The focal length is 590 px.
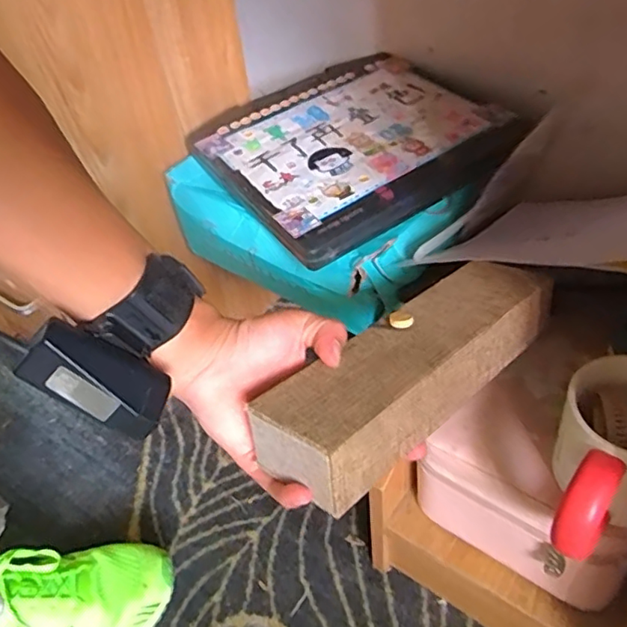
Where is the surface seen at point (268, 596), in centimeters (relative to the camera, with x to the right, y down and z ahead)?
(-4.7, 29.2, 60.4)

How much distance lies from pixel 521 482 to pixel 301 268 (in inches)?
10.44

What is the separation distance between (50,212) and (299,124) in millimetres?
421

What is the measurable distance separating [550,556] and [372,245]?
0.288 meters

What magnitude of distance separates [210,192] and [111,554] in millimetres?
390

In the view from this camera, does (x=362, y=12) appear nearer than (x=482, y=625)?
No

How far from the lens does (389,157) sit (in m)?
0.572

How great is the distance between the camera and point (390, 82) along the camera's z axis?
2.203 feet

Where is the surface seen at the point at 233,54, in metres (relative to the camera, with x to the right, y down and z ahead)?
(-0.094, -0.302, 0.685)

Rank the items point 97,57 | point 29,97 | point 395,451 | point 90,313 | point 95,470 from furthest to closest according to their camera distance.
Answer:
1. point 95,470
2. point 97,57
3. point 395,451
4. point 90,313
5. point 29,97

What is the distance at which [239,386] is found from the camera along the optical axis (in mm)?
339

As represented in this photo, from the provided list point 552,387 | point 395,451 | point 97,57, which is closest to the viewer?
point 395,451

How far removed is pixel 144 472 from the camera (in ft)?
2.394

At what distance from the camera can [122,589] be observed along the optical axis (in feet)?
1.857

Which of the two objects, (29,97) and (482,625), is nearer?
(29,97)

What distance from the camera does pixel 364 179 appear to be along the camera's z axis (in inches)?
21.79

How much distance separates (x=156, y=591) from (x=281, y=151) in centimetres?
45.2

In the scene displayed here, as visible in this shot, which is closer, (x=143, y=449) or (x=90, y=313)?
(x=90, y=313)

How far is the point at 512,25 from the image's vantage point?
67.7cm

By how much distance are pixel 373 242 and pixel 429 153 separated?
0.116 metres

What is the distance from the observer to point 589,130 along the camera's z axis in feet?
2.188

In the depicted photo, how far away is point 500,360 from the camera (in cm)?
39.5

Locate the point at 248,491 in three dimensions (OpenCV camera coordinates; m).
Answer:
(-0.077, 0.210, 0.693)
